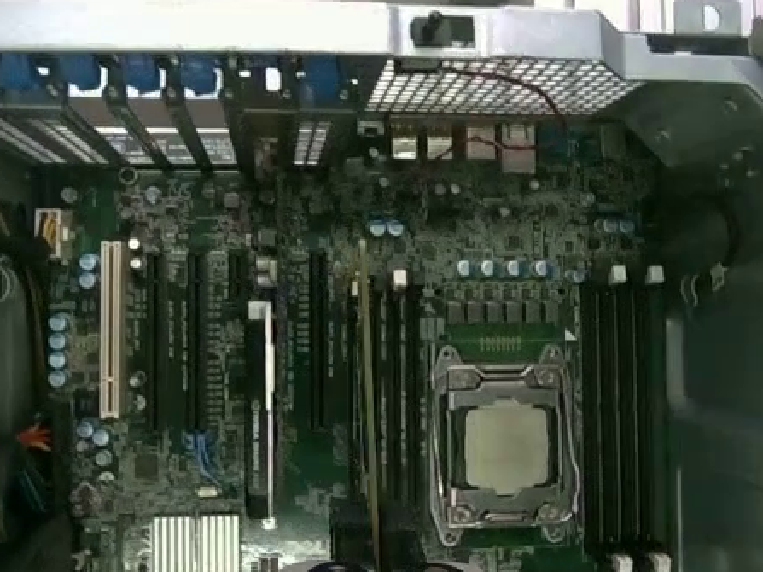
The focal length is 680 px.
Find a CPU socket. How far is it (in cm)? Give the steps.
Position in the image: (506, 473)
Edge pixels: (501, 366), (505, 527)
Apparent span = √((505 − 501)² + (527 − 366)²) = 161 px
Physical span ≈ 8.2 cm
Depth = focal length × physical span ÷ apparent span = 680 × 8.2 ÷ 161 = 34.6 cm
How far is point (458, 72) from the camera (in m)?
0.244
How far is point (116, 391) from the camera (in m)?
0.325
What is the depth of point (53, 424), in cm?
31.5
